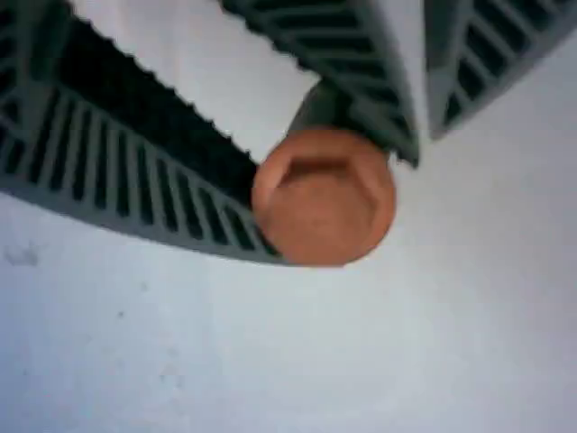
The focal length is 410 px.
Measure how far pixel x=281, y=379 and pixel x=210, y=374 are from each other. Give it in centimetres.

3.8

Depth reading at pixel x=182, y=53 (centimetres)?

21.2

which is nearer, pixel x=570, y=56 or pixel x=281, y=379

pixel x=281, y=379

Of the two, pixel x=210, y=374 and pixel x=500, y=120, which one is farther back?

pixel x=500, y=120

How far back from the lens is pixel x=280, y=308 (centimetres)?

22.0

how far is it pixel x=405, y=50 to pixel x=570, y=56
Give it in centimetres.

11.2

